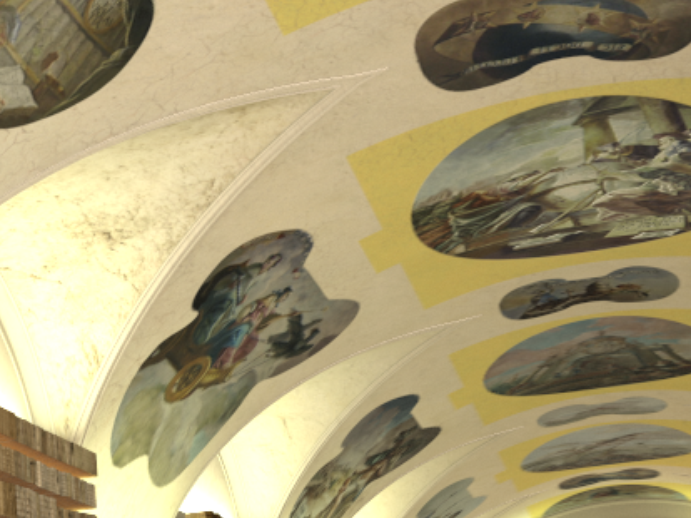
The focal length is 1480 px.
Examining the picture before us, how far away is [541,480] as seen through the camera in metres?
33.5

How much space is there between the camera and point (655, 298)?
67.3ft

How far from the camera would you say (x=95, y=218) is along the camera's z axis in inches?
535

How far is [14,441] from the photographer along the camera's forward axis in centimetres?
1249

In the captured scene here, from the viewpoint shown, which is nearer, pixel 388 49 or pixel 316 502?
pixel 388 49

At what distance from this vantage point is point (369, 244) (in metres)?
16.3

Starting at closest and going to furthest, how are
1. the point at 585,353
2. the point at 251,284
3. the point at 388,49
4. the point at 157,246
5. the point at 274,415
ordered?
the point at 388,49, the point at 157,246, the point at 251,284, the point at 274,415, the point at 585,353

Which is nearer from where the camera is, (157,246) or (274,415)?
(157,246)

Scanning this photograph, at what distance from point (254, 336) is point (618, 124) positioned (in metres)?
4.74

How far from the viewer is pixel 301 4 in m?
11.4

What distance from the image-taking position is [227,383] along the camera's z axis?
17151 mm

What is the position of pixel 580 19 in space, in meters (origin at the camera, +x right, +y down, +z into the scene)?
(1.95, -1.97, 12.58)

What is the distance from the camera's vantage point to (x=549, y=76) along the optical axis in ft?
44.5

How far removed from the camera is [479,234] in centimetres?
1718

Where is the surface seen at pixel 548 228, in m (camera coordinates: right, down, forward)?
(2.37, -0.35, 17.43)

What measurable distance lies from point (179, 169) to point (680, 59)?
4530 millimetres

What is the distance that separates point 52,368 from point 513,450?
16217mm

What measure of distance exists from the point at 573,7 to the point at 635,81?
166 cm

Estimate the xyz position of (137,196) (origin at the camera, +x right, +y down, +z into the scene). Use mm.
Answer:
(-1861, -548, 13478)

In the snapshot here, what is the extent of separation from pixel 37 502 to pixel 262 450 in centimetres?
905

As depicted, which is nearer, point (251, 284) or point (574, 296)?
point (251, 284)

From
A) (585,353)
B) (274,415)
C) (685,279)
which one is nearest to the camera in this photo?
(685,279)

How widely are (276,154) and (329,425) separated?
8659mm
